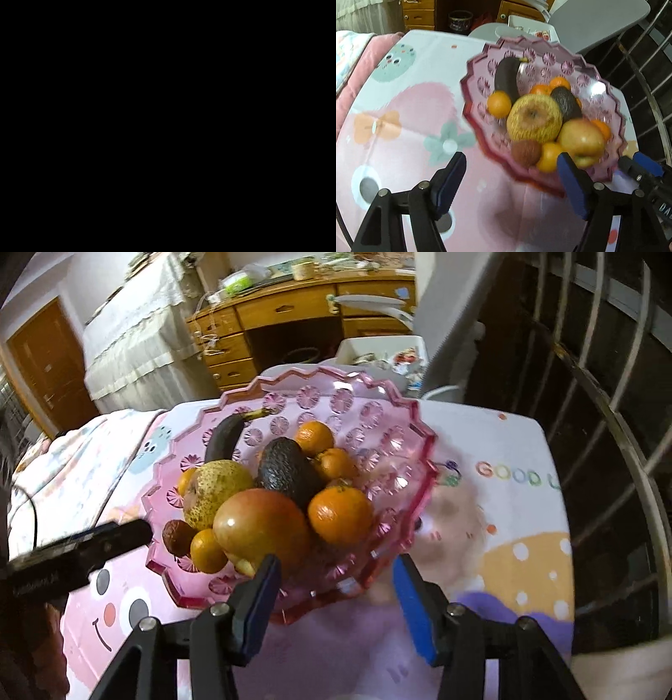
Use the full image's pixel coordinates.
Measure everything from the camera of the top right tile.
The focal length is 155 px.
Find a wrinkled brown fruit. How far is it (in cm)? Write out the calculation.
Location: (526, 151)
Edge pixels: (510, 154), (541, 154)
Apparent size = 541 - 510 = 31 px
True size ≈ 3.1 cm
Depth = focal length × true size / apparent size = 155 × 3.1 / 31 = 15.5 cm
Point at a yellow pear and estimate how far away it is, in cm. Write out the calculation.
Location: (533, 118)
Edge pixels: (507, 117), (562, 120)
Apparent size = √((562 - 507)² + (120 - 117)²) = 55 px
True size ≈ 6.3 cm
Depth = focal length × true size / apparent size = 155 × 6.3 / 55 = 17.8 cm
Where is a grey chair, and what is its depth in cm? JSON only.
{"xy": [598, 13], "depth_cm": 39.4}
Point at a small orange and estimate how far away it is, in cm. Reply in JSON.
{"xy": [549, 157], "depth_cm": 15.7}
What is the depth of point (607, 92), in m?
0.254
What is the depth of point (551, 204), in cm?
19.0
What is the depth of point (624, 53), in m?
0.504
